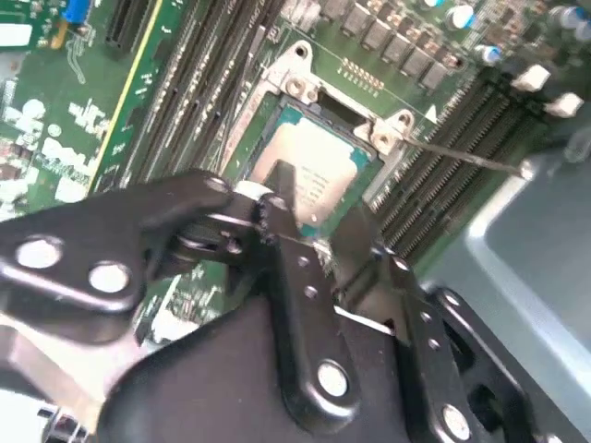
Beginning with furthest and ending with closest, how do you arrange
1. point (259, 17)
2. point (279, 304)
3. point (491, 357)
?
1. point (259, 17)
2. point (491, 357)
3. point (279, 304)

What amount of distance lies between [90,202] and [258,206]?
4.7 centimetres

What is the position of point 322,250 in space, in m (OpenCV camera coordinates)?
(0.016, 0.017, 0.199)

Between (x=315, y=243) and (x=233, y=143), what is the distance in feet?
0.220

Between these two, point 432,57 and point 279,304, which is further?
point 432,57

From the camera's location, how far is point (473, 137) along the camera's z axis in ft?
0.579

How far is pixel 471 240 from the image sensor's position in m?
0.193

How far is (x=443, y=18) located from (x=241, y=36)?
0.087 m

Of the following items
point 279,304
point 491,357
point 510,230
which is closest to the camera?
point 279,304

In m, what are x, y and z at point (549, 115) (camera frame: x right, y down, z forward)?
(0.117, -0.047, 0.165)

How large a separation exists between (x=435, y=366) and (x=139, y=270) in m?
0.063

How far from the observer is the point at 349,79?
0.165 m

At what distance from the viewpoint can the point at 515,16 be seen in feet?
0.507

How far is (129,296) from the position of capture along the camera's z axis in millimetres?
61

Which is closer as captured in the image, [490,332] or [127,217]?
[127,217]

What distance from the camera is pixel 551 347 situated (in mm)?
130

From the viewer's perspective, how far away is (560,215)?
15.5 centimetres

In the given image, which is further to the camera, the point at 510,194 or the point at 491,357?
the point at 510,194

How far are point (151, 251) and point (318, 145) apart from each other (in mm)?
105

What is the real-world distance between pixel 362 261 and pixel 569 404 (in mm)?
80

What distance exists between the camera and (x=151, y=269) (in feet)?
0.299

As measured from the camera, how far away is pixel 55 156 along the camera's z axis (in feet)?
0.588

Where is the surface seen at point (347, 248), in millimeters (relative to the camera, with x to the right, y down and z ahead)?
(21, 12, 146)
